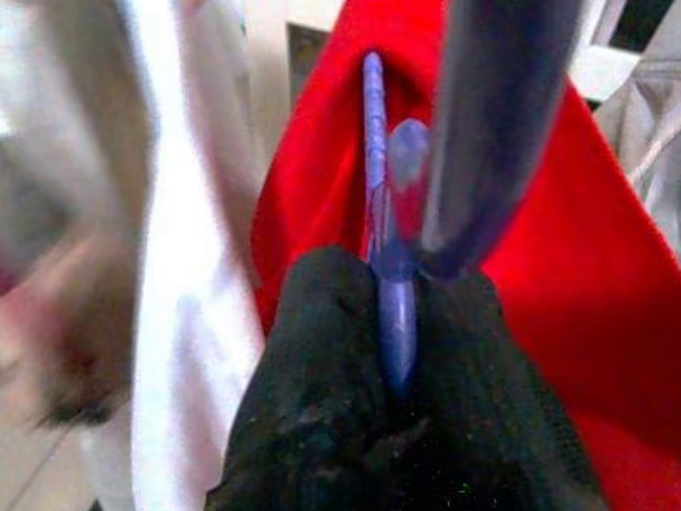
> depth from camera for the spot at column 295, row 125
Approx. 145 mm.
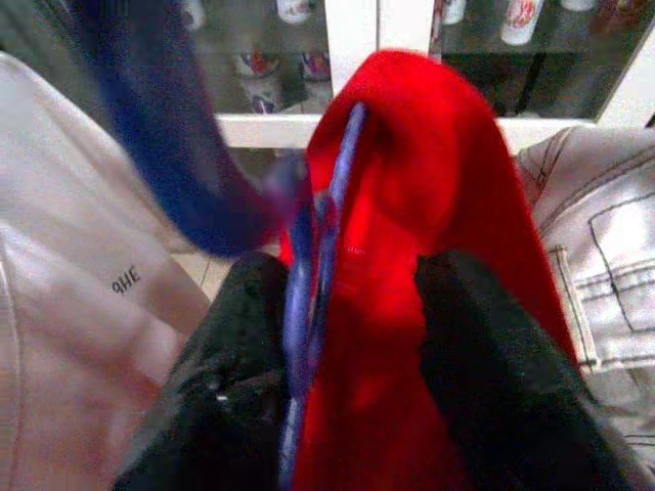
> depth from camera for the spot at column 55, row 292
Approx. 242 mm.
